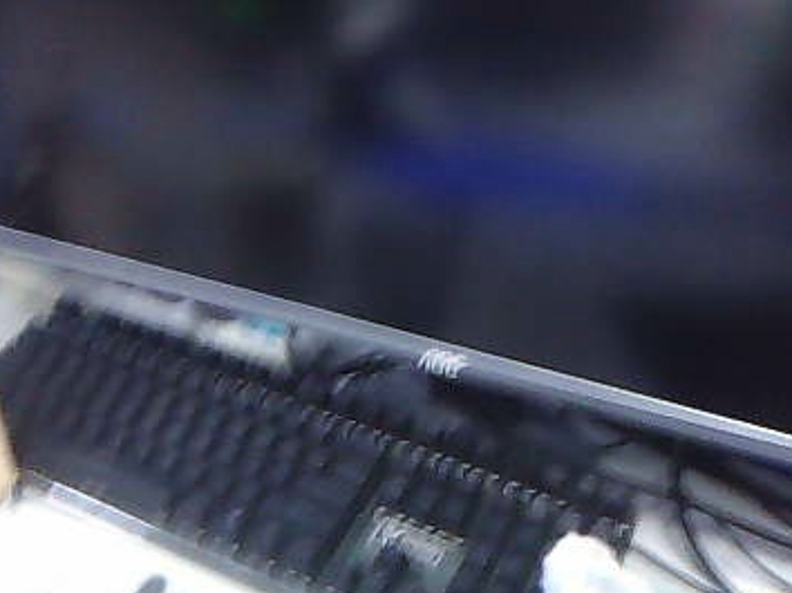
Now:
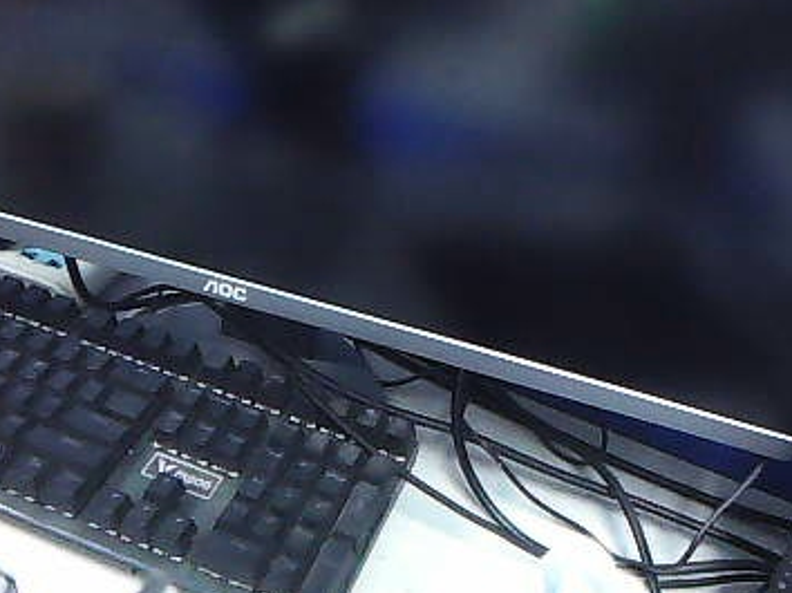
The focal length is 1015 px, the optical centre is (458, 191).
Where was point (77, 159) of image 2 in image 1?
[296, 236]
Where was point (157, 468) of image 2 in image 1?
[386, 534]
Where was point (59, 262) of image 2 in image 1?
[279, 331]
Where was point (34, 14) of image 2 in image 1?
[255, 103]
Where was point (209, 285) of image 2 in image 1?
[425, 355]
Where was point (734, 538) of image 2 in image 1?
out of view
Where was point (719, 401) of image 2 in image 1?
out of view
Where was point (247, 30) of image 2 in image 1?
[451, 103]
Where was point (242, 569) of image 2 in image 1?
out of view
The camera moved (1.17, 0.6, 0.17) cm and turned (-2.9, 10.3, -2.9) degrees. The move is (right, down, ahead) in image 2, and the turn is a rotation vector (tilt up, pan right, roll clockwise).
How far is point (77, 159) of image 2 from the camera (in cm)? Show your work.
Same point in image 1: (296, 236)
Lens distortion: small
With the camera's turn undone = (296, 236) rotated by (2.9, -10.3, 2.9) degrees = (101, 172)
Parallax in x = 101 - 77 = 24 px
Pixels from centre = 101 - 458 = -357 px
Depth = (focal length · move right - pixels from centre · move ahead) / parallax = (1015 · 1.17 - (-357) · 0.17) / 24 = (1187.55 - (-60.69)) / 24 = 1248.24 / 24 = 52.0 cm
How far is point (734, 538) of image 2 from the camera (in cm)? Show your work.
Same point in image 1: out of view, so can't triangulate
Depth by eye ≈ 63.1 cm
